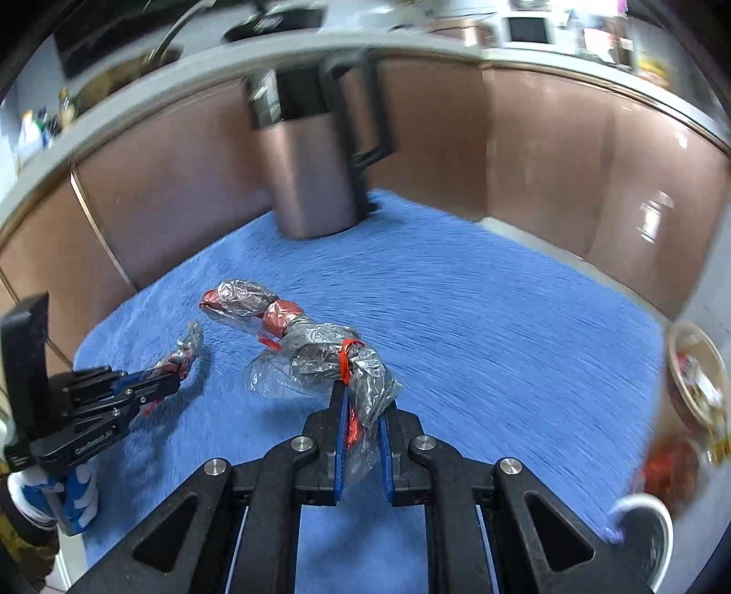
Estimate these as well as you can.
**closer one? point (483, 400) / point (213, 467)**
point (213, 467)

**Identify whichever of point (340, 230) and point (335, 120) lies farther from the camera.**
point (340, 230)

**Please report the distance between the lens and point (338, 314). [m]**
0.250 m

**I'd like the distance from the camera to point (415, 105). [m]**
0.586 m

